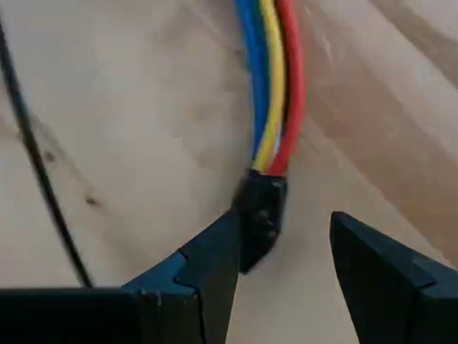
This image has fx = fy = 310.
how should u move the fingers to reach the small black connector block seen at (260,215) (side, height, depth)
I need it in cm. Round it. Tell me briefly.

Estimate: 1cm left, 0cm up and 0cm forward.

